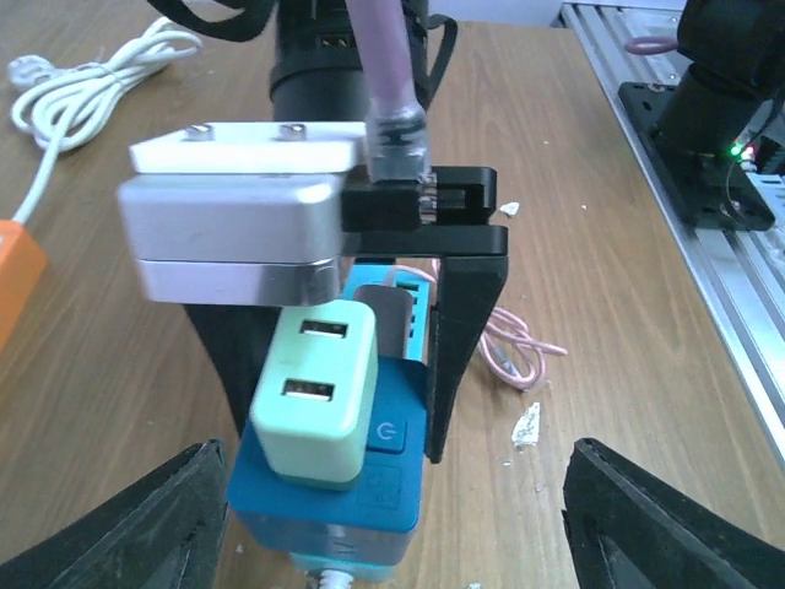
Along the image's horizontal, which way should someone push the orange socket strip seen at <22, 260> to move it toward the plug seen at <312, 404>, left or right?
right

Is the statement 'the orange socket strip seen at <22, 260> is to the left of the gripper, as the camera sees it' true or false?
true

